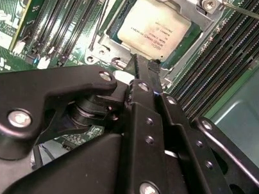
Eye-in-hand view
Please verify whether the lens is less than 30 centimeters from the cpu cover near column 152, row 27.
yes

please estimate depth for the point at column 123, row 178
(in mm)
68 millimeters

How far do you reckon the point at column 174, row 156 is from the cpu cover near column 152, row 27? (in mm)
109 millimeters

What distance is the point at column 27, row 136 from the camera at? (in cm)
6.7 centimeters

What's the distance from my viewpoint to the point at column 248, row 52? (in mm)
196 millimeters

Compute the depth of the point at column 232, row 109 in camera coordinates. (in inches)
8.4 inches

